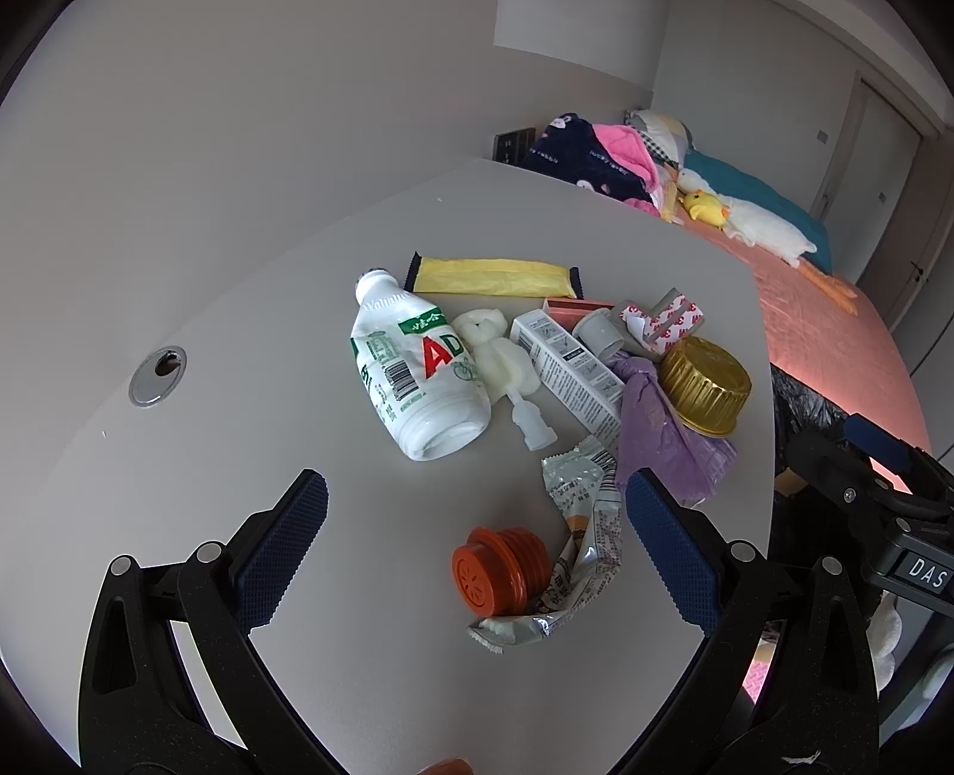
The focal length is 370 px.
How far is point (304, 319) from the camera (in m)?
0.269
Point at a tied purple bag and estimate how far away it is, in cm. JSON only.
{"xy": [690, 461], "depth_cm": 17.9}
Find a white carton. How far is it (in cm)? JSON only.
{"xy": [588, 388], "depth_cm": 21.6}
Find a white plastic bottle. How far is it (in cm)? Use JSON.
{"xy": [418, 375], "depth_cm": 19.7}
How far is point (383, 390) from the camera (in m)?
0.198
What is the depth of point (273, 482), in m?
0.183
